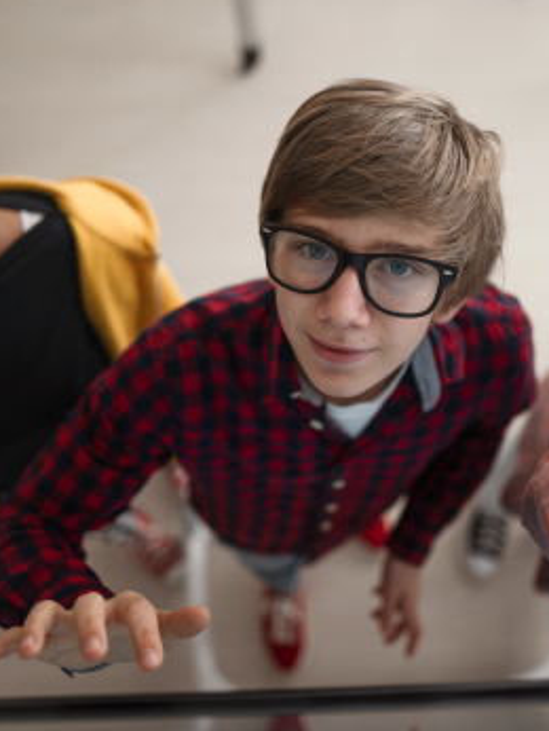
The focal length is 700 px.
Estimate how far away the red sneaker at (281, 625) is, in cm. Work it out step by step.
Edge pixels: (284, 594), (284, 673)
Physical size across the view ~ 13.6 cm
Size in the image = 673 - 594 = 79 px
Distance = focal length * physical size / size in the image = 700 * 13.6 / 79 = 120.5 cm
